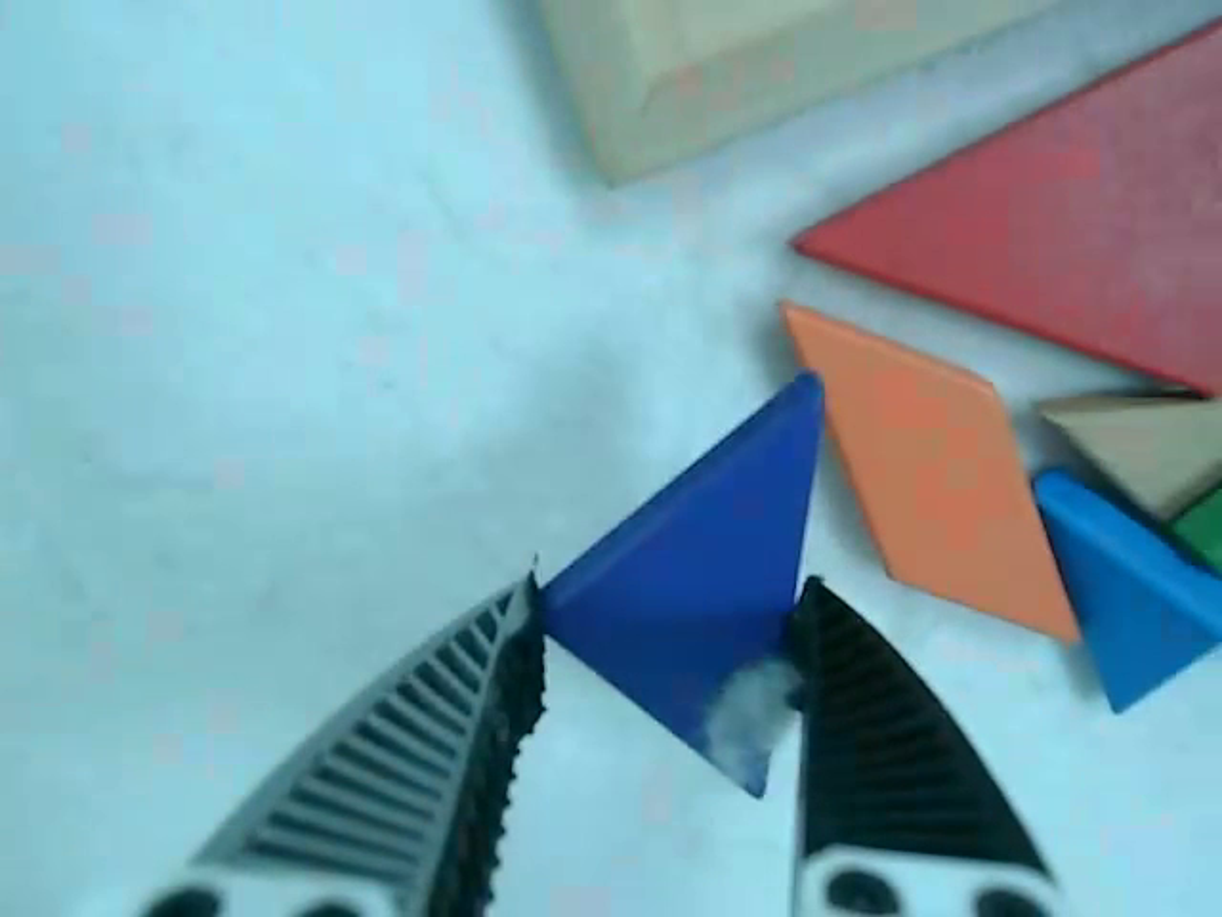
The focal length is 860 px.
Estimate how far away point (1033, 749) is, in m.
0.160
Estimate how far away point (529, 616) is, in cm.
11.3
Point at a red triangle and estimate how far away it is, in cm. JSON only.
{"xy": [1072, 228], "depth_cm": 12.1}
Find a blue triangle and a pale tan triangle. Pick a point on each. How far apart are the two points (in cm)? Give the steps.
Blue triangle: pixel (680, 600), depth: about 11.5 cm
Pale tan triangle: pixel (1156, 447), depth: about 13.0 cm
Offset in the image plane: about 7.6 cm
Depth offset = 13.0 - 11.5 = 1.5 cm
Distance = sqrt(offset in the image plane^2 + depth offset^2) = sqrt(7.6^2 + 1.5^2) = 7.7 cm
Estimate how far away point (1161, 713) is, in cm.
15.6
